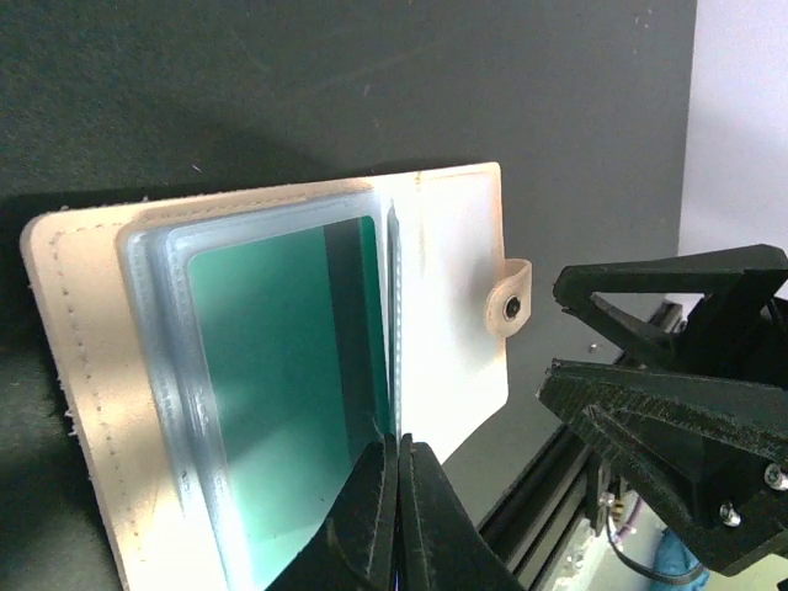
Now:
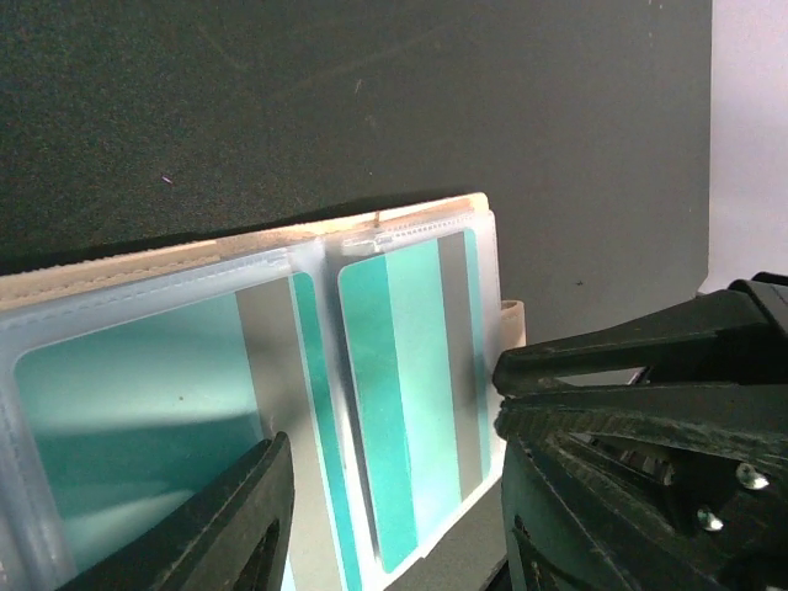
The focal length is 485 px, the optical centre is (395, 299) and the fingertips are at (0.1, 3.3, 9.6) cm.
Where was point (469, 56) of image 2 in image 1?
[467, 66]
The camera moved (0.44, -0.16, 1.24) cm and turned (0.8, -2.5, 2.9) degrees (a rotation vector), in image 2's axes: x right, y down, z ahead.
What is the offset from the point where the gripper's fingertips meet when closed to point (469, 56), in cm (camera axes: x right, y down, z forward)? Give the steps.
In image 1: (467, 66)
Lens distortion: small
With the camera's turn undone = (467, 66) rotated by (-0.8, 2.5, -2.9) degrees = (476, 69)
Parallax in y = 69 − 56 = 13 px
Pixels from centre = 69 − 299 = -230 px
Depth = (focal length × move down − pixels from centre × move ahead) / parallax = (485 × (-0.16) − (-230) × 1.24) / 13 = (-77.6 − (-285.2)) / 13 = 207.6 / 13 = 16.0 cm
Right of the camera ≈ 2.5 cm
Down from the camera ≈ -8.2 cm
From the fingertips = (right, down, depth) − fingertips = (2.5, -8.2, 16.0) − (0.1, 3.3, 9.6) = (2.4, -11.5, 6.4) cm
If I closed now, would that point be between the fingertips? no
